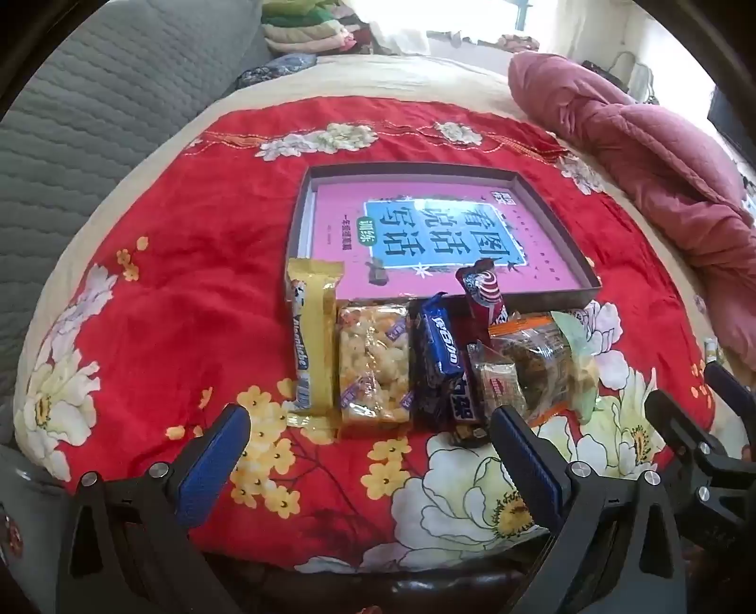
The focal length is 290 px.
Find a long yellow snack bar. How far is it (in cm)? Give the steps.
Position in the image: (313, 280)
Endpoints: (315, 260), (315, 414)
Apparent span = 414 - 260 = 154 px
Actual span ~ 10.6 cm
Depth = focal length * actual span / apparent span = 290 * 10.6 / 154 = 20.0 cm
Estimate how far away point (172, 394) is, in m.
0.190
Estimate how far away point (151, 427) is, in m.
0.168
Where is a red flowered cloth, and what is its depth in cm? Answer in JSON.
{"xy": [177, 327], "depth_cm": 21.8}
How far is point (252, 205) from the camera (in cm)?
31.1
